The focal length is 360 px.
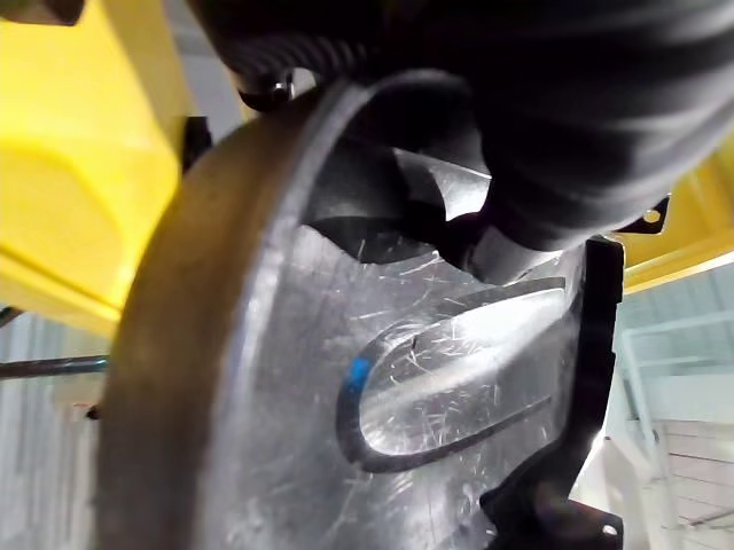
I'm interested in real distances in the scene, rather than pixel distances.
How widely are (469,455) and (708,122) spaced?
0.562ft

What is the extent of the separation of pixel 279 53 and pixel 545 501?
24.2 centimetres

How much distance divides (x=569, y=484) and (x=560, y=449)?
0.073ft

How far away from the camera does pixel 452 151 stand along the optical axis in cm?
9.7

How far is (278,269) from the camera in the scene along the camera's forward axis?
6.4cm

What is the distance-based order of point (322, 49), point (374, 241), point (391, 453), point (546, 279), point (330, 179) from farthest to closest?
point (546, 279), point (391, 453), point (374, 241), point (330, 179), point (322, 49)

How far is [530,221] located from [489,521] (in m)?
0.181

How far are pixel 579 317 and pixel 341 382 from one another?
0.210m

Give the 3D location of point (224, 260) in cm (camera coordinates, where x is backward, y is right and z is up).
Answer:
(-6.1, -2.6, 0.6)

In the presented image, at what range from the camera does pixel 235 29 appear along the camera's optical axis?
0.059 m

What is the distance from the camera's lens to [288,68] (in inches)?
2.63

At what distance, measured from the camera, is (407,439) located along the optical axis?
144 mm

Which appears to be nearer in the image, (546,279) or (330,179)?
(330,179)

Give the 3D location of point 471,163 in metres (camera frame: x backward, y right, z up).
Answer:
(-0.104, 0.028, 0.038)

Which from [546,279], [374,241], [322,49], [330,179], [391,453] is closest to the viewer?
[322,49]

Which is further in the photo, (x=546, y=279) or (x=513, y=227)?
(x=546, y=279)

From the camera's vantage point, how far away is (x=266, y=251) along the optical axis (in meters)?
0.061

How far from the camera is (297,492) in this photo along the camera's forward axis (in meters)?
0.105

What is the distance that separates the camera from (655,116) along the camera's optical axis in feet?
0.130

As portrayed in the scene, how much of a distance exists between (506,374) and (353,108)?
17.1cm

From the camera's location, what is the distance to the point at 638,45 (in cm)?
3.5

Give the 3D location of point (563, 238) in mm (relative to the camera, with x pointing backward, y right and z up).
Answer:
(-66, 34, 10)

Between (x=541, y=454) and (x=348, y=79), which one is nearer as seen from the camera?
(x=348, y=79)
